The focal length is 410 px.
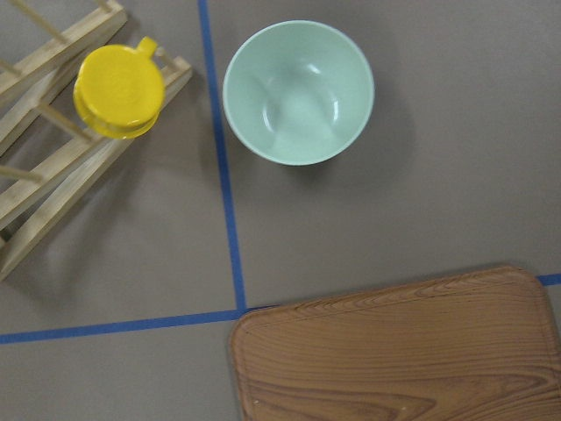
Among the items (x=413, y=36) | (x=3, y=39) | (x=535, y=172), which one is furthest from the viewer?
(x=3, y=39)

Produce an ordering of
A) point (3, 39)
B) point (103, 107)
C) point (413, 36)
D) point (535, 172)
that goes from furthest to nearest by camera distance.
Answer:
point (3, 39), point (413, 36), point (535, 172), point (103, 107)

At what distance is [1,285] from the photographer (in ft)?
1.439

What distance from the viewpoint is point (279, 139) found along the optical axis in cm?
41.4

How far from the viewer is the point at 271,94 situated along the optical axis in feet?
1.366

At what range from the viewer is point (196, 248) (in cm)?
42.1

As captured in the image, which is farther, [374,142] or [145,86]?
[374,142]

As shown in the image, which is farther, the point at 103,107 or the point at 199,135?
the point at 199,135

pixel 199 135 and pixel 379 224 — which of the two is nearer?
pixel 379 224

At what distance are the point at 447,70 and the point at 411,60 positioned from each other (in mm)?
37

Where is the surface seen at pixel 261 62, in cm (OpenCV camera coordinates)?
(-1.9, -14.6, 39.6)

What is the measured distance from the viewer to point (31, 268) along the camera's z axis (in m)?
0.437

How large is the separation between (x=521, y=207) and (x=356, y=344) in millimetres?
206

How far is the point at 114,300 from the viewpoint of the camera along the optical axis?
16.72 inches

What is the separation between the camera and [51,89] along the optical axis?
44.2 centimetres

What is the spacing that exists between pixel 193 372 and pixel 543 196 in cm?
38.2

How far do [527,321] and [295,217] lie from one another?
235mm

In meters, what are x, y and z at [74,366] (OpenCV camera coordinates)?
(-0.214, 0.159, 0.422)

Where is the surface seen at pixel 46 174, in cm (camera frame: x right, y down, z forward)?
(-21.5, -3.6, 37.5)

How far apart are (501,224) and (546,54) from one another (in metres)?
0.177

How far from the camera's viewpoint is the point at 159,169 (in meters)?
0.433

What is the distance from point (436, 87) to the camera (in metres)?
0.411

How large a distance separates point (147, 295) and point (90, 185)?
132 millimetres
